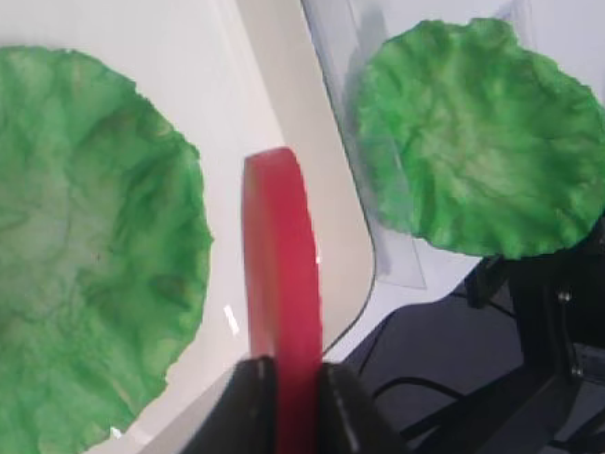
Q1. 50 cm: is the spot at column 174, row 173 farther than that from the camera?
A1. no

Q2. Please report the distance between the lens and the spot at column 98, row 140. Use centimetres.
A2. about 20.0 cm

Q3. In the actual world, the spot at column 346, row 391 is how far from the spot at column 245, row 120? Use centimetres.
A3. about 17.8 cm

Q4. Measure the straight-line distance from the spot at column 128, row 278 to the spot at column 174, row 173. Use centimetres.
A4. about 3.7 cm

